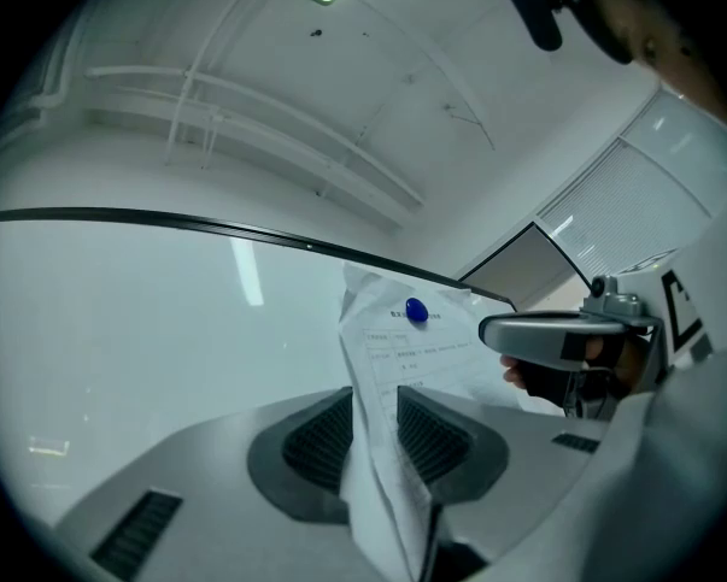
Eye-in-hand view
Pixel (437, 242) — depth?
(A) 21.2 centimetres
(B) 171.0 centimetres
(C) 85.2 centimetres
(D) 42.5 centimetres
B
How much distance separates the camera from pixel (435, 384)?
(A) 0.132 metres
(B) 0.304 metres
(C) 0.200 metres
A
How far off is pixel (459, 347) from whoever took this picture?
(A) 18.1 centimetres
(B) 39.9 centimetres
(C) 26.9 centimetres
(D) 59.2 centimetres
A
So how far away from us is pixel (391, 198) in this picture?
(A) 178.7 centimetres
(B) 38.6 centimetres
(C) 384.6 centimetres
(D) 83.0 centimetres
A
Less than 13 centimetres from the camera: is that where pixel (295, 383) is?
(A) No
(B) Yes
B
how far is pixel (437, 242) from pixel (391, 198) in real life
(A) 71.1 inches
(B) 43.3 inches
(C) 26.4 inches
C
